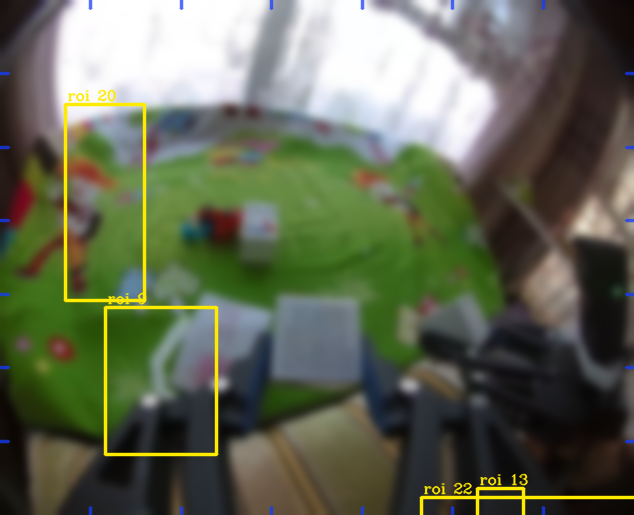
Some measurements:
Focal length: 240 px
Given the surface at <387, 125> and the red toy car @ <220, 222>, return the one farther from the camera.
The surface at <387, 125>

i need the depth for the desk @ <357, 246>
355 mm

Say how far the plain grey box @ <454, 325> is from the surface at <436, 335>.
15 mm

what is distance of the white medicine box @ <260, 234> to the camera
260 mm

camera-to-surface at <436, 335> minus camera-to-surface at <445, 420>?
94 mm

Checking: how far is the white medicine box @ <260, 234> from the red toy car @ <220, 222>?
57 mm

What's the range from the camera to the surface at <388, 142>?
638 mm

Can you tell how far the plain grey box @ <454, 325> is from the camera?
151 mm

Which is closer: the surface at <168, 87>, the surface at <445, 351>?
The surface at <445, 351>

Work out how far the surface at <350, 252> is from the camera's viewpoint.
339 mm

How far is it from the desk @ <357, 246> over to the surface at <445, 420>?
307 mm

